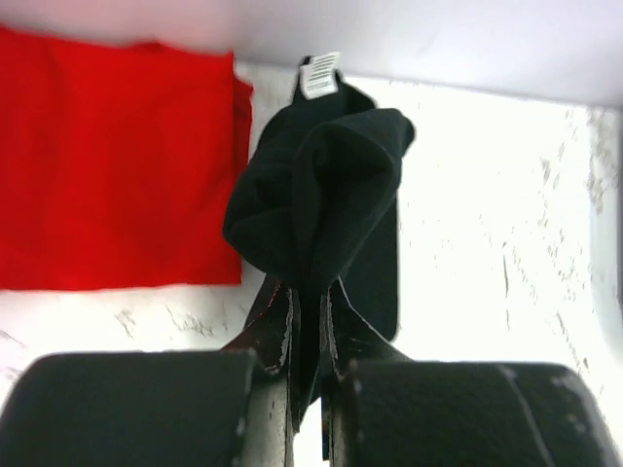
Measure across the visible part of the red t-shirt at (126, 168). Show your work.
Real span: about 19.8 cm
Edge pixels: (126, 48), (126, 286)
Span in pixels = 286 - 48 = 238 px
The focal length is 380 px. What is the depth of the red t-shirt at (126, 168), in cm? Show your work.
Distance = focal length * real span / span in pixels = 380 * 19.8 / 238 = 31.6 cm
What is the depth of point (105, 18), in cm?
29.6
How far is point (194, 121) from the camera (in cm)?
32.6
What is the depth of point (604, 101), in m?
0.475
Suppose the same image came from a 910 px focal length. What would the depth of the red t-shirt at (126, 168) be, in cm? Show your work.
Distance = focal length * real span / span in pixels = 910 * 19.8 / 238 = 75.7 cm
